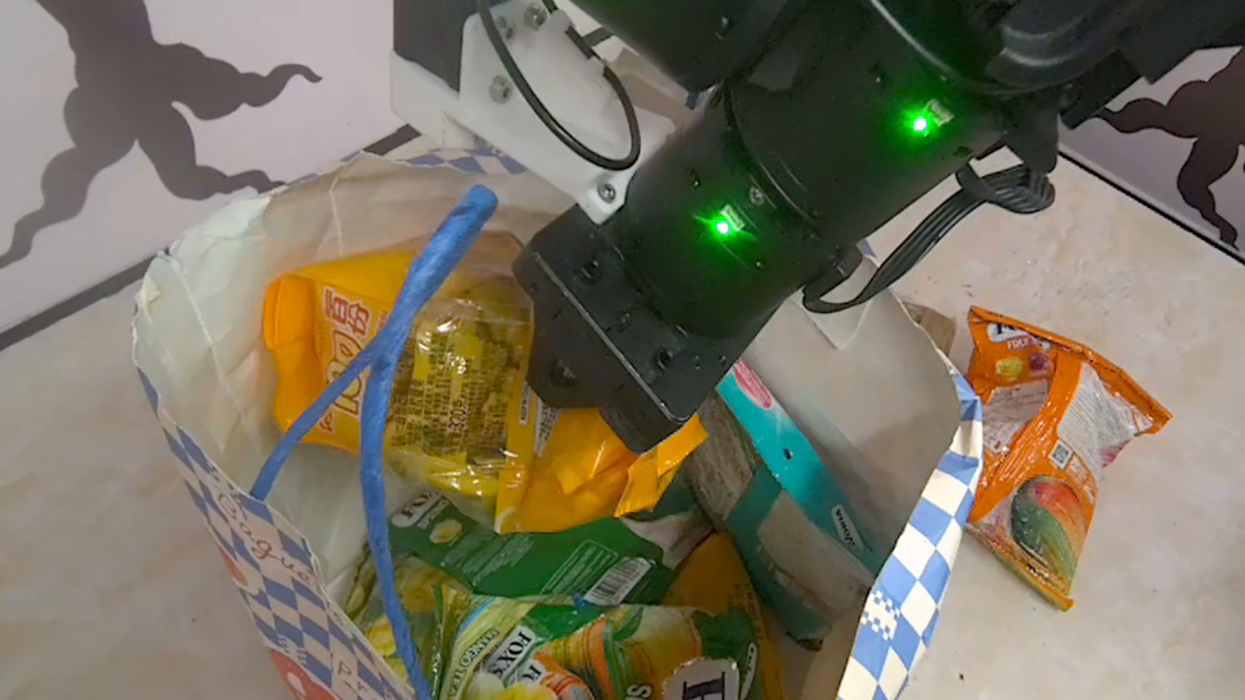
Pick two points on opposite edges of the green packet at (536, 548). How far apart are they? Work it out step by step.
True size ≈ 16.0 cm
Edges: (393, 548), (692, 548)
Size in the image = 692 − 393 = 299 px
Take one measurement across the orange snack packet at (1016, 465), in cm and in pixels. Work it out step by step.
True size ≈ 12.4 cm
Edges: (979, 538), (1080, 345)
Size in the image = √((1080 − 979)² + (538 − 345)²) = 218 px
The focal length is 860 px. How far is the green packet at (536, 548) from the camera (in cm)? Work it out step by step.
Depth = focal length × true size ÷ size in the image = 860 × 16.0 ÷ 299 = 46.0 cm
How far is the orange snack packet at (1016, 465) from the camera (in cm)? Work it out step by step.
Depth = focal length × true size ÷ size in the image = 860 × 12.4 ÷ 218 = 48.9 cm
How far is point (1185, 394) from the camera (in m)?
0.596
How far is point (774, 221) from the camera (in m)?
0.223
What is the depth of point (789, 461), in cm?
38.0
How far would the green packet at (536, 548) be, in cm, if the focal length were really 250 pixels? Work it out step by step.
Depth = focal length × true size ÷ size in the image = 250 × 16.0 ÷ 299 = 13.4 cm
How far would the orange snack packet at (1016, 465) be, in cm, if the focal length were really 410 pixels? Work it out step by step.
Depth = focal length × true size ÷ size in the image = 410 × 12.4 ÷ 218 = 23.3 cm
